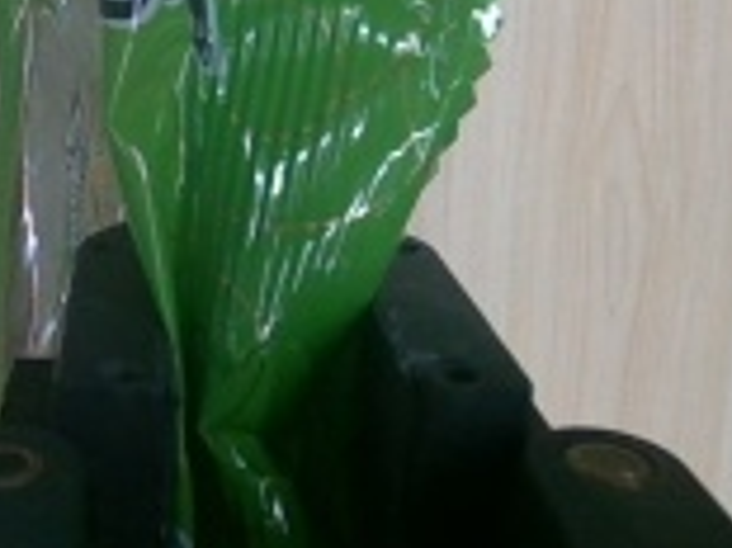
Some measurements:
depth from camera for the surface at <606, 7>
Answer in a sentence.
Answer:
It's 28.2 cm away.
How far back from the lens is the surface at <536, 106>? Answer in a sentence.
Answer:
Its depth is about 27.5 cm.
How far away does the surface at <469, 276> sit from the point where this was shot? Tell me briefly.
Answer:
27.4 cm, roughly.
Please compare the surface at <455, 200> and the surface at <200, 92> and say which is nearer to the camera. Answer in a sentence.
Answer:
The nearer one is the surface at <200, 92>.
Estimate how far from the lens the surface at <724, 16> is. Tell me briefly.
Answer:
About 30.3 cm from the camera.
